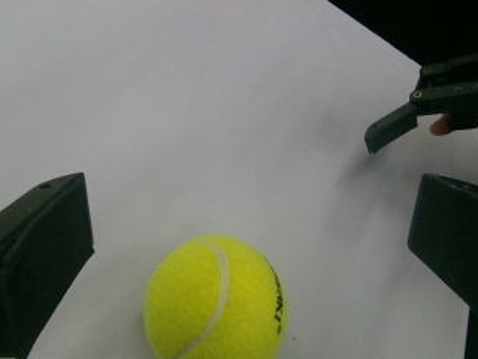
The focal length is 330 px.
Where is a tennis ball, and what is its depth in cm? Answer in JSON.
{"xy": [215, 308], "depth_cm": 12.3}
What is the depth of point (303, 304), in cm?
20.4
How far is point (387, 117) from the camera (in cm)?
23.5
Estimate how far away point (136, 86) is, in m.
0.24
